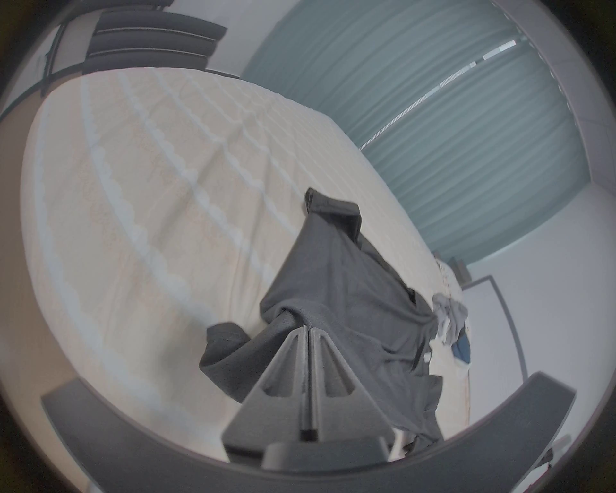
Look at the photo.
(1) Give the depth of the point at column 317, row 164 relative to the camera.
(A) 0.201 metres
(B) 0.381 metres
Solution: B
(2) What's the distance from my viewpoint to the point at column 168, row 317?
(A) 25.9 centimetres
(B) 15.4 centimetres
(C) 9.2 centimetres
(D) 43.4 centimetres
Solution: C
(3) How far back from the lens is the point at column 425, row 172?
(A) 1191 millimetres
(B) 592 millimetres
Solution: A
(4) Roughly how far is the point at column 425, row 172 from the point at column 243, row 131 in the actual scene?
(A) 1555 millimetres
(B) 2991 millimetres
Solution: A
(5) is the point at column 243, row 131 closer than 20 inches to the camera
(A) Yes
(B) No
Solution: A
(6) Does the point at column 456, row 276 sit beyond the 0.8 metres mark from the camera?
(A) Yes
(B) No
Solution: A
